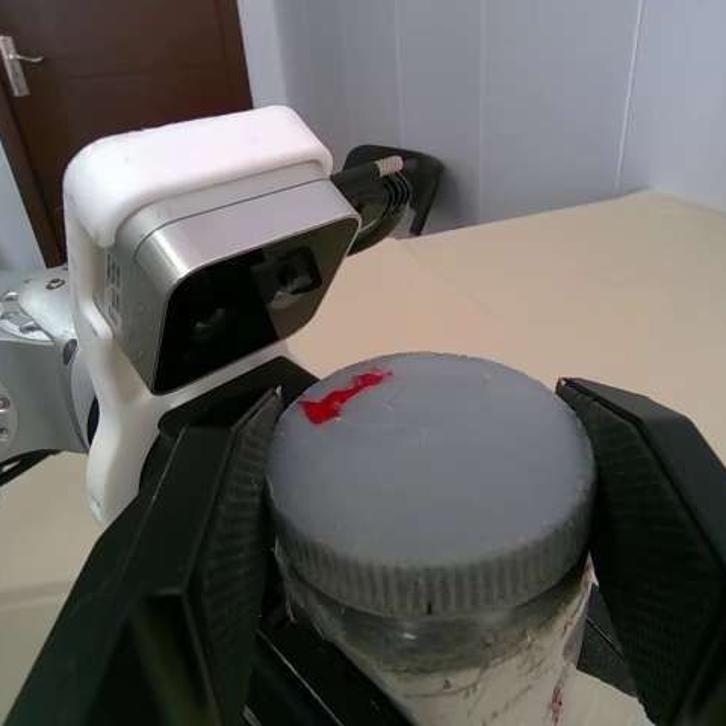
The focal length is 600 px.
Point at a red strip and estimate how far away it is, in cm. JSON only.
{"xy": [327, 409], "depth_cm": 9.5}
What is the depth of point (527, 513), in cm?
7.3
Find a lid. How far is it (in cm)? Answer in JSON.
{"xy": [431, 475], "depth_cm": 7.9}
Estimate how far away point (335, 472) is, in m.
0.08
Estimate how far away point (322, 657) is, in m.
0.09
